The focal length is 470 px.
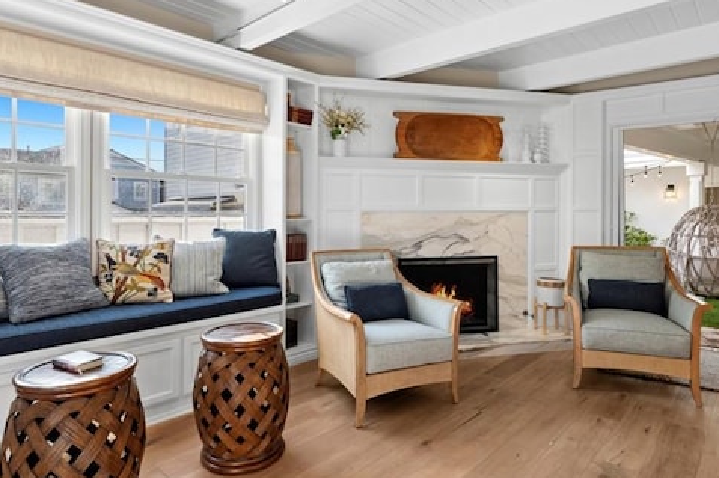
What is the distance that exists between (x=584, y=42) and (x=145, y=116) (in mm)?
3424

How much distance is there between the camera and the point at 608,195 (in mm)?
4429

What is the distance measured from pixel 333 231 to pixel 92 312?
1929mm

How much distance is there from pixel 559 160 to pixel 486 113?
887mm

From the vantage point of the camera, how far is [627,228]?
9.86 m

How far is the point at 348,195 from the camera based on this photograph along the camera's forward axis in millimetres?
3973

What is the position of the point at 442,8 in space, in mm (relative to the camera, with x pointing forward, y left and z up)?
(3140, -567, 1581)

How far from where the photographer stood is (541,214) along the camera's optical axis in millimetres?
4528

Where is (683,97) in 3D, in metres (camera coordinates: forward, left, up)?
(4.05, -2.82, 1.24)

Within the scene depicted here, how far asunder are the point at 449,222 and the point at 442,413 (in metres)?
1.88

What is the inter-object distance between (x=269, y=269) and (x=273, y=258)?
10 centimetres

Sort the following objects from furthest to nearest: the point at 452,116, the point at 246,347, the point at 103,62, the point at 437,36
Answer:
the point at 452,116 > the point at 437,36 > the point at 103,62 > the point at 246,347

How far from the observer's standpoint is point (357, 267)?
3283 millimetres

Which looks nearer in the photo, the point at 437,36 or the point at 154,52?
the point at 154,52

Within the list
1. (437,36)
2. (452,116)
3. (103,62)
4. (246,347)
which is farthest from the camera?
(452,116)

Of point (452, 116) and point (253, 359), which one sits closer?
point (253, 359)

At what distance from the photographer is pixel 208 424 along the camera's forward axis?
222cm

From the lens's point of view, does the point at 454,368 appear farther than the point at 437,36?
No

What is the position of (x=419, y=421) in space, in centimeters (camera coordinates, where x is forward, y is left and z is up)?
(273, -34, -103)

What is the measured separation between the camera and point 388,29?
350 cm

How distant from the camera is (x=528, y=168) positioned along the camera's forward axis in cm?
440

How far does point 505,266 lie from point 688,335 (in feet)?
5.33

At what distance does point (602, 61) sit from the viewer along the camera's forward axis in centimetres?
394
